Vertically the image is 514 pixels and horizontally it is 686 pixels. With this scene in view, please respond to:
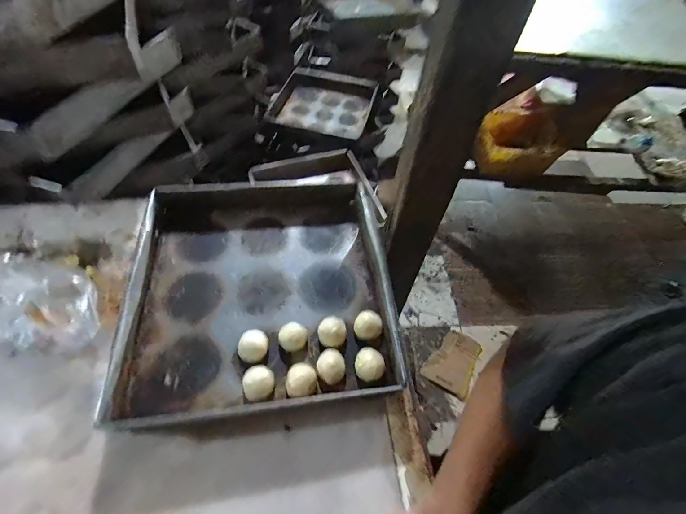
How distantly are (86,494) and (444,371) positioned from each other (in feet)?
4.34

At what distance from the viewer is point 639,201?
216.9 cm

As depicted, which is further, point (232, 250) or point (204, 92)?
point (204, 92)

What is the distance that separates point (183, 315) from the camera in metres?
0.54

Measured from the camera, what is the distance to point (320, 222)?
2.328ft

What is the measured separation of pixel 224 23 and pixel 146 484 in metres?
1.28

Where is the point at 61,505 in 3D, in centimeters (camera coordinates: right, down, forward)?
(-35.0, 30.9, 39.9)

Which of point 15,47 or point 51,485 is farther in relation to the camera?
point 15,47

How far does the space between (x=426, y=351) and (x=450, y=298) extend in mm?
332

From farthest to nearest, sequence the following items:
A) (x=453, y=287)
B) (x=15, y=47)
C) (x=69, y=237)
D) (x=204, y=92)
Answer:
(x=453, y=287) → (x=204, y=92) → (x=69, y=237) → (x=15, y=47)

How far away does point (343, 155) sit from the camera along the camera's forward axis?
133.2cm

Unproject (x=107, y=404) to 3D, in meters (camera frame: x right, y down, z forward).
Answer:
(-0.304, 0.190, 0.414)

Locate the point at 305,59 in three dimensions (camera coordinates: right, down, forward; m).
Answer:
(-0.202, -1.066, 1.727)

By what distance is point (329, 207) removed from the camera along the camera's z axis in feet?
2.29

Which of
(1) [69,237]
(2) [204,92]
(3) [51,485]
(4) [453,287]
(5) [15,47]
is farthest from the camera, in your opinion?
(4) [453,287]

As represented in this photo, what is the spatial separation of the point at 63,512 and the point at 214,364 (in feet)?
0.76

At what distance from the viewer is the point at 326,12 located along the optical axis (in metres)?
1.69

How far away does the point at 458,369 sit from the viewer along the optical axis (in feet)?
4.77

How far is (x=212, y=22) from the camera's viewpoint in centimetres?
107.4

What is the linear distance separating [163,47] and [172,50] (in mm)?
39

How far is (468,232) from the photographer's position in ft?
6.38

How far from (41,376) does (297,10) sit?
2098mm

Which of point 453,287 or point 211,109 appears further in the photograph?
point 453,287
